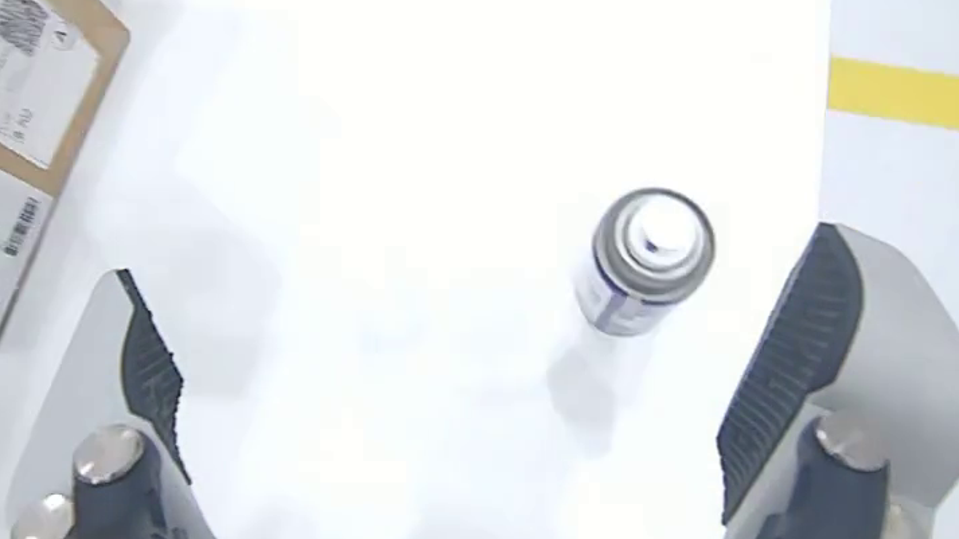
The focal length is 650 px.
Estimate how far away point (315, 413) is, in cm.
31.6
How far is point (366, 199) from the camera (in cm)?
34.6
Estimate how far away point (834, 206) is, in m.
0.938
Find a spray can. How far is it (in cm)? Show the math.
Location: (654, 245)
Edges: (602, 218), (677, 303)
Size in the image = sqrt((677 - 602)**2 + (303 - 218)**2) = 113 px
Actual size ~ 4.0 cm
Depth = focal length * actual size / size in the image = 650 * 4.0 / 113 = 23.0 cm
